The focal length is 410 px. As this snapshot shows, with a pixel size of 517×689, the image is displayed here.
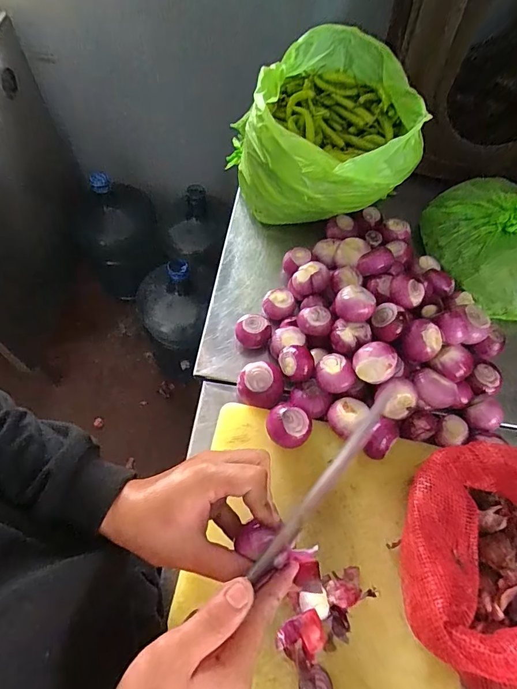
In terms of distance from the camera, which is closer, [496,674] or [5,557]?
[5,557]

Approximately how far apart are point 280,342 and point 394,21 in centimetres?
59.2

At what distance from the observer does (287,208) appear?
0.638 meters

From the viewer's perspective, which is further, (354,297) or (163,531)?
(354,297)

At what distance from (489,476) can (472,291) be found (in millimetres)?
283

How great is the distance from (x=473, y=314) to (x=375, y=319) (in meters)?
0.147

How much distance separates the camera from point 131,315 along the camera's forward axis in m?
1.412

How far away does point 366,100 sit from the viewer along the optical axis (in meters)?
0.605

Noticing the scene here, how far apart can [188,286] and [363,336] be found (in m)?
0.673

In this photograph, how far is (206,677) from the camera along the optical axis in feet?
0.827

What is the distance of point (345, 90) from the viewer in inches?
24.19

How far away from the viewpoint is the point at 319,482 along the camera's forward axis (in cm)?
29.7

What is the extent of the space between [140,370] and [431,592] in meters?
1.138

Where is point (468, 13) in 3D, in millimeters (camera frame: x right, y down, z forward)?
(274, -430, 529)

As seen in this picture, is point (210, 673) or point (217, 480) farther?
point (217, 480)

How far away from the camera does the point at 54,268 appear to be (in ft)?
4.046

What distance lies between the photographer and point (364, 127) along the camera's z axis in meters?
0.611

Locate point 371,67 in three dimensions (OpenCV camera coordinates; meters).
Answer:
(0.172, -0.421, 0.618)

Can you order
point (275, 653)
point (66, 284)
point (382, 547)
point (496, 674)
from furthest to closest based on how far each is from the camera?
point (66, 284), point (382, 547), point (275, 653), point (496, 674)

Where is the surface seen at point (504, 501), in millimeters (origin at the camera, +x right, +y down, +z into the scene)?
(299, 192, 495)

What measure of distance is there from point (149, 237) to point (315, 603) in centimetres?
108.5

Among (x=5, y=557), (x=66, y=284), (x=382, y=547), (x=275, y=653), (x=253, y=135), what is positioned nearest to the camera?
(x=5, y=557)

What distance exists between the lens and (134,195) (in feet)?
3.902
